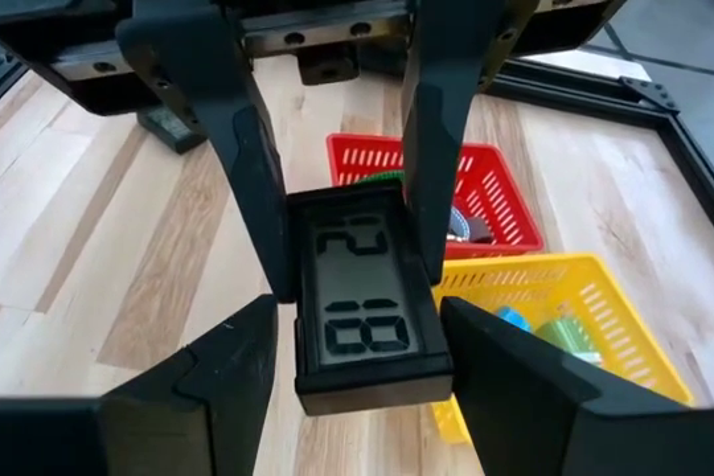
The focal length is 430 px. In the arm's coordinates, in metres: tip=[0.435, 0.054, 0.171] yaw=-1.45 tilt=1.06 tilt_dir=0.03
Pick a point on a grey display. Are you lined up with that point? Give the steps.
Grey display: at (366, 328)
Where the gripper would land if lowered vertically: (360, 313)
Gap right in the picture ≈ 0.000 m
Gap up in the picture ≈ -0.007 m
Picture right, in the arm's axes = (cos(yaw), sin(yaw)) = (cos(-1.45), sin(-1.45)) = (0.121, -0.993)
Picture up, in the arm's axes = (-sin(yaw), cos(yaw)) = (0.993, 0.121)
Move = gap right × picture right + gap up × picture up = 0.000 × (0.121, -0.993) + (-0.007) × (0.993, 0.121) = (-0.007, -0.001) m
Target = tip + move = (0.435, 0.054) + (-0.007, -0.001) = (0.428, 0.053) m
Distance to move = √((-0.007)² + (-0.001)²) = 0.007 m
Lined up (within 0.02 m)? 0.007 < 0.02, so yes
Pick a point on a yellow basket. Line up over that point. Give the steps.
Yellow basket: at (549, 284)
Where the gripper would land if lowered vertically: (360, 313)
Gap right in the picture ≈ 0.191 m
Gap up in the picture ≈ 0.126 m
Picture right, in the arm's axes = (cos(yaw), sin(yaw)) = (cos(-1.45), sin(-1.45)) = (0.121, -0.993)
Picture up, in the arm's axes = (-sin(yaw), cos(yaw)) = (0.993, 0.121)
Move = gap right × picture right + gap up × picture up = 0.191 × (0.121, -0.993) + 0.126 × (0.993, 0.121) = (0.148, -0.174) m
Target = tip + move = (0.435, 0.054) + (0.148, -0.174) = (0.583, -0.120) m
Distance to move = √(0.148² + (-0.174)²) = 0.228 m
Already lined up (within 0.02 m)? 0.228 ≥ 0.02, so no
